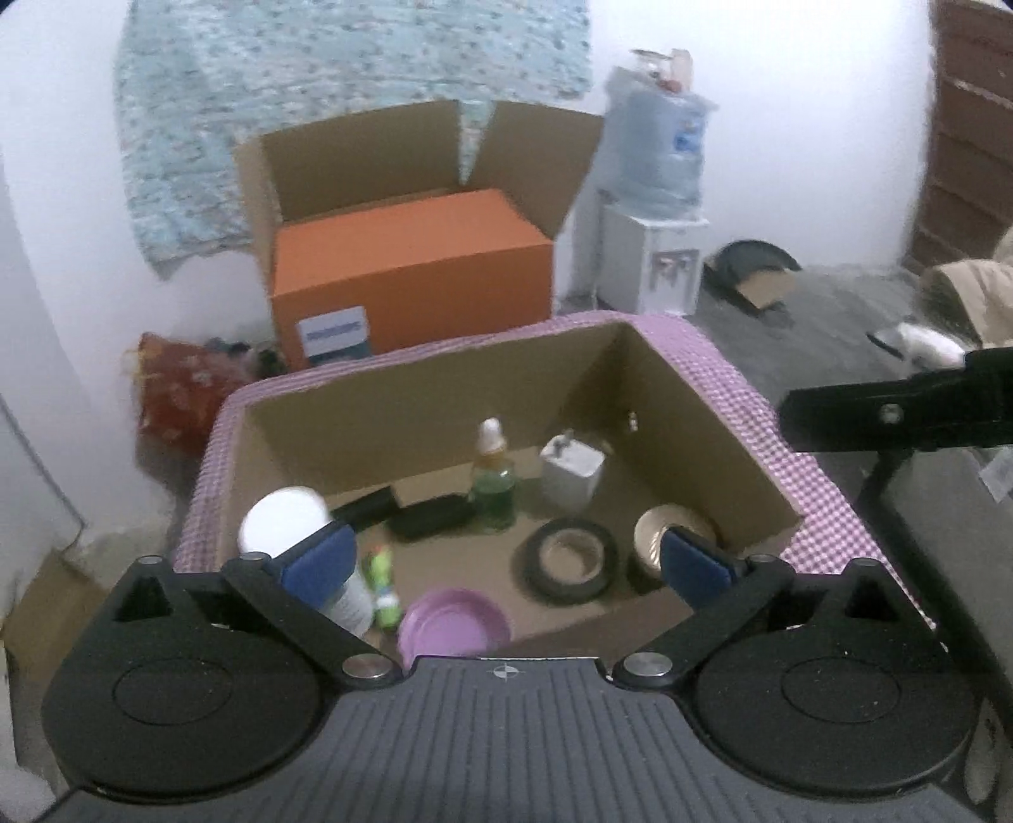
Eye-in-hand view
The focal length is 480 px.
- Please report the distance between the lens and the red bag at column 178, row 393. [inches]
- Estimated at 32.0 in.
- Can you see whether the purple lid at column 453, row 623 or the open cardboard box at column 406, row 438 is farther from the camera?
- The open cardboard box sits farther back.
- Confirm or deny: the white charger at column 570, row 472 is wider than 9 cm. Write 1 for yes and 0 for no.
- 0
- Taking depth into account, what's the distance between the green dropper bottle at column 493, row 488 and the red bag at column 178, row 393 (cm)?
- roughly 84.1 cm
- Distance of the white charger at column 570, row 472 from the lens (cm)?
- Maybe 33.2 cm.
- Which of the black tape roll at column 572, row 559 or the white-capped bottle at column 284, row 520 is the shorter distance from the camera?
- That would be the white-capped bottle.
